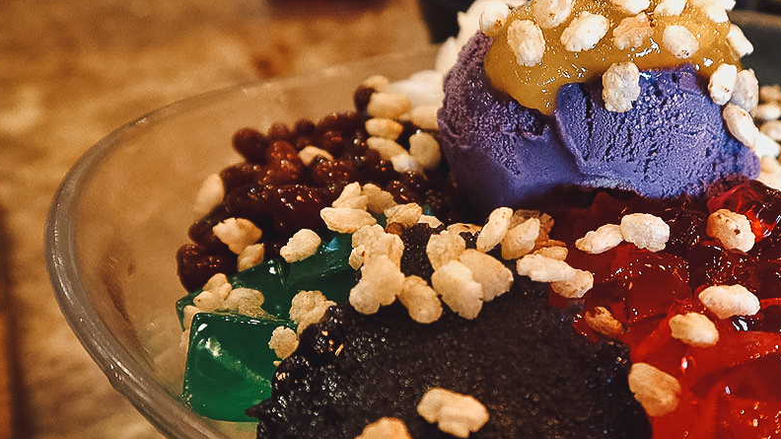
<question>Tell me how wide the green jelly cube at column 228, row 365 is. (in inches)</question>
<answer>0.7 inches</answer>
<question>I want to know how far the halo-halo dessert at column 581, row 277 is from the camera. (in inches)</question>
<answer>6.7 inches</answer>
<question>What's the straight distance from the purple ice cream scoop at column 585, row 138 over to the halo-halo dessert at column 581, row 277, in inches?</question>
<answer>1.2 inches</answer>
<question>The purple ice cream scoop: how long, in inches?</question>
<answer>2.3 inches</answer>
